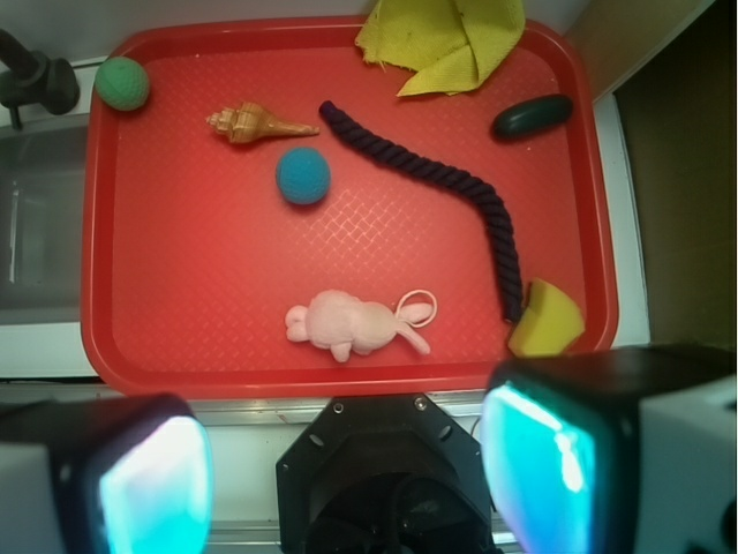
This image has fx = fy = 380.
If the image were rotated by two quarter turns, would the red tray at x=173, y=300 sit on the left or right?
Right
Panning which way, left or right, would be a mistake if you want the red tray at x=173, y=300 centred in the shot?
Right
